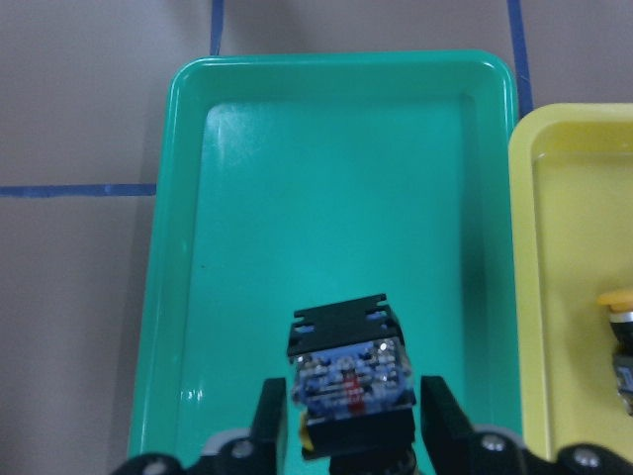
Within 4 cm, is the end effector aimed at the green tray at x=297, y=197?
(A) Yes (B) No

B

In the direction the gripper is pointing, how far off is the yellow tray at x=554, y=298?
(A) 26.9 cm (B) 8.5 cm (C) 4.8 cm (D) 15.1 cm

D

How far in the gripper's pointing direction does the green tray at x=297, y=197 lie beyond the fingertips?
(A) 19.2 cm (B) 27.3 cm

A

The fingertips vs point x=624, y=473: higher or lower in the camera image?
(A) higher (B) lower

A

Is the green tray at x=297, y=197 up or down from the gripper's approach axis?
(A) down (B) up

B

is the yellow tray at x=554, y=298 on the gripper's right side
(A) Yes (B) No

A

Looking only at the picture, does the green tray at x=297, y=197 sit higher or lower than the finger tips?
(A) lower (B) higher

B

